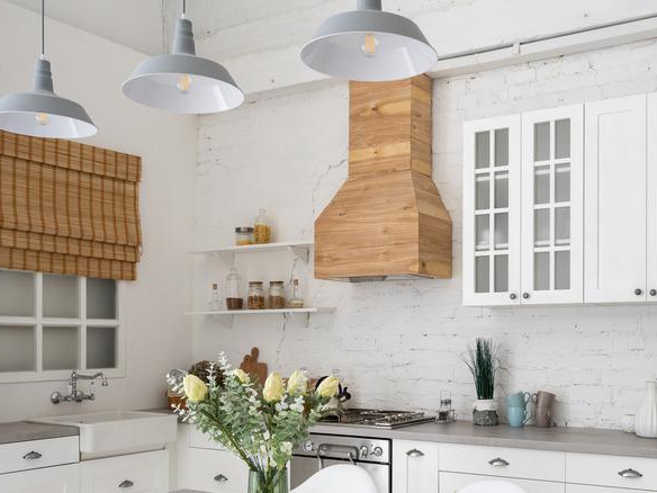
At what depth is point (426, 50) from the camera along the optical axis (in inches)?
91.0

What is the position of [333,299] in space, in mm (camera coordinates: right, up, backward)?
(31, -323, -5130)

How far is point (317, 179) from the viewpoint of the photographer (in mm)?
5258

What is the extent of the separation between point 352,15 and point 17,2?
10.9 feet

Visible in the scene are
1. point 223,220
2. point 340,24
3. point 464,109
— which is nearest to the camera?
point 340,24

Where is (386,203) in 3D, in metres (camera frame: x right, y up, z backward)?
(0.31, 0.23, -4.54)

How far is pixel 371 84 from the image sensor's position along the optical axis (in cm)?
473

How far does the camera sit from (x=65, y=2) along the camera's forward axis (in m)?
5.09

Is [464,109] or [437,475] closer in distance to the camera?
[437,475]

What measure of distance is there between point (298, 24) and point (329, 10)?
231mm

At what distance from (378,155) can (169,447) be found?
2.07 meters

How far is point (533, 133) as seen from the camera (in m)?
4.07

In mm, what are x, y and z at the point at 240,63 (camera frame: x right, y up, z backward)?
(-573, 1187, -5520)

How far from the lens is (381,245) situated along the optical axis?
452cm

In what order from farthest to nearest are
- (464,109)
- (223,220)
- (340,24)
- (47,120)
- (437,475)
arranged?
1. (223,220)
2. (464,109)
3. (437,475)
4. (47,120)
5. (340,24)

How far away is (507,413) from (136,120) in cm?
290

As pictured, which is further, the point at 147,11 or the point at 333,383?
the point at 147,11

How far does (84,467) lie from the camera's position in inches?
172

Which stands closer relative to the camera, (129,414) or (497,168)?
(497,168)

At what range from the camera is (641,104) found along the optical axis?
12.3 feet

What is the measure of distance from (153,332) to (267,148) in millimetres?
1391

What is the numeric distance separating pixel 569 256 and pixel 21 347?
2.97 m

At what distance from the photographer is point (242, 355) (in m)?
5.52
